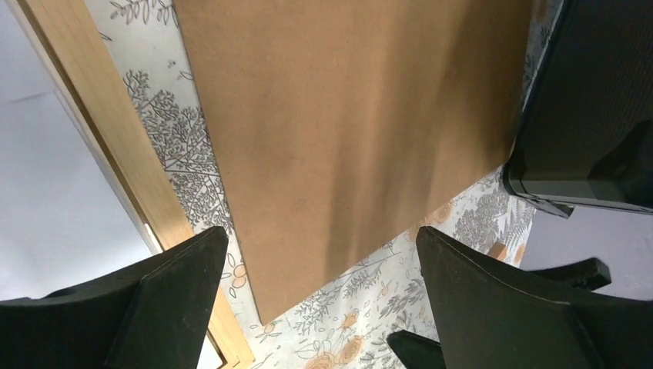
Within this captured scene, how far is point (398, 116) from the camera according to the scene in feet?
0.862

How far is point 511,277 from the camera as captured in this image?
0.279ft

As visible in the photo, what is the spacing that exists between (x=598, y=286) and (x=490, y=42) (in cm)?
23.6

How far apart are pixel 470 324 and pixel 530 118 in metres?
0.378

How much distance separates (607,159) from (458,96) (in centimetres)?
12.9

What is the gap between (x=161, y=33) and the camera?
0.144 meters

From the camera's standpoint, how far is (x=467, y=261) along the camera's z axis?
99mm

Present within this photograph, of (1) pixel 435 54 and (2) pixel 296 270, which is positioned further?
(1) pixel 435 54

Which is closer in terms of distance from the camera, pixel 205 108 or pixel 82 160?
pixel 82 160

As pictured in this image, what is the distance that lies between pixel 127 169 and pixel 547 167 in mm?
345

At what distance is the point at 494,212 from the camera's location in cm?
45.6

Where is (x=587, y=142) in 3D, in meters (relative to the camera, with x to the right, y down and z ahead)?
(0.219, -0.039, 0.277)

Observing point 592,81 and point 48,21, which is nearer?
point 48,21

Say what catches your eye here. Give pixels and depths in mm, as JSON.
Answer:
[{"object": "brown board", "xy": [346, 114], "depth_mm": 226}, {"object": "cloth", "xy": [169, 131], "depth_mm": 157}, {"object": "black case", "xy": [593, 100], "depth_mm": 292}]

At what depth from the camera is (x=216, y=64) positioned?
0.162 meters

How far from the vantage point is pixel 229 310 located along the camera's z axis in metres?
0.192

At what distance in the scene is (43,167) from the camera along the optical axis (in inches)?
5.14

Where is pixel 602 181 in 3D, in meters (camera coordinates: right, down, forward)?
(0.193, -0.004, 0.231)
